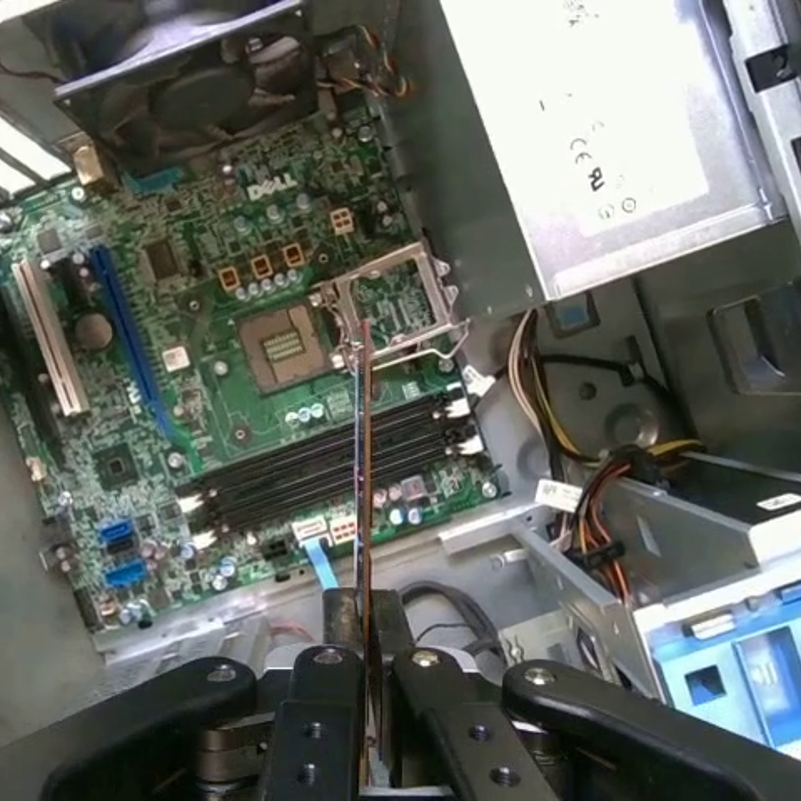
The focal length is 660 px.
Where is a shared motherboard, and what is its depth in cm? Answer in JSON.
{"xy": [169, 317], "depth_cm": 35.9}
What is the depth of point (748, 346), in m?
0.21
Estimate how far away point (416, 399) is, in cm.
35.2
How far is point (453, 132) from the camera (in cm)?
24.8
